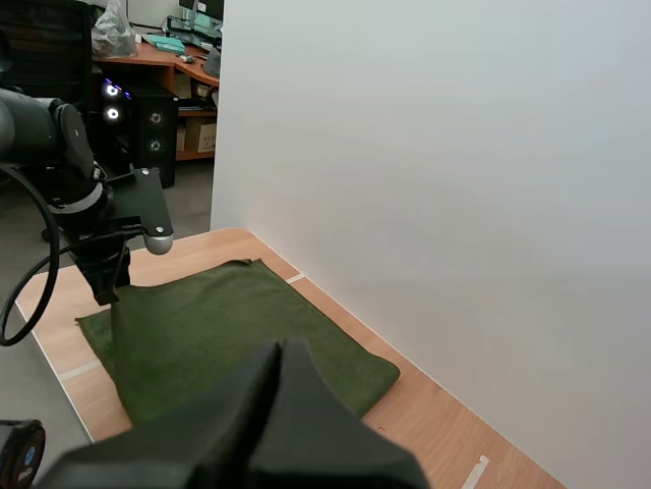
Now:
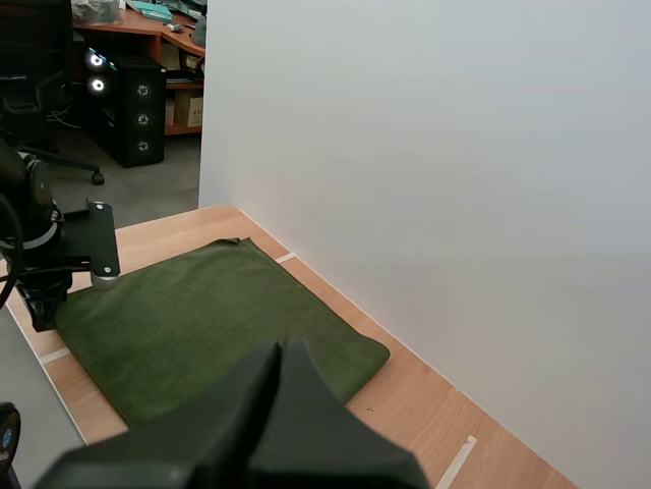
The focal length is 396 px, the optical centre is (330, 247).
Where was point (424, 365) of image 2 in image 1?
[434, 384]
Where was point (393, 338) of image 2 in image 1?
[403, 358]
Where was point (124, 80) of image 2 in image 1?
[138, 109]
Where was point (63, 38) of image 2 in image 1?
[83, 70]
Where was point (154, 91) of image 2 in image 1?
[166, 118]
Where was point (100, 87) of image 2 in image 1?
[114, 115]
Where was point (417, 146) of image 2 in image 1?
[424, 168]
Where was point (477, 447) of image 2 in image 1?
[490, 467]
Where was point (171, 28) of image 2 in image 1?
[184, 59]
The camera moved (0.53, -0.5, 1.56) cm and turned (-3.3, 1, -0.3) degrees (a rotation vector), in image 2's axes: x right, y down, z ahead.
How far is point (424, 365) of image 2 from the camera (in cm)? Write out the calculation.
Same point in image 1: (434, 384)
Lens distortion: small
With the camera's turn undone = (434, 384) rotated by (3.3, -1, 0.3) degrees = (424, 359)
Disparity in y = 359 - 365 = -6 px, too small to triangulate
Depth by eye ~ 65.4 cm
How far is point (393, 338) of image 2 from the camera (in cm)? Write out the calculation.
Same point in image 1: (403, 358)
Lens distortion: small
With the camera's turn undone = (403, 358) rotated by (3.3, -1, 0.3) degrees = (394, 334)
Disparity in y = 334 - 338 = -4 px, too small to triangulate
Depth by eye ~ 68.4 cm
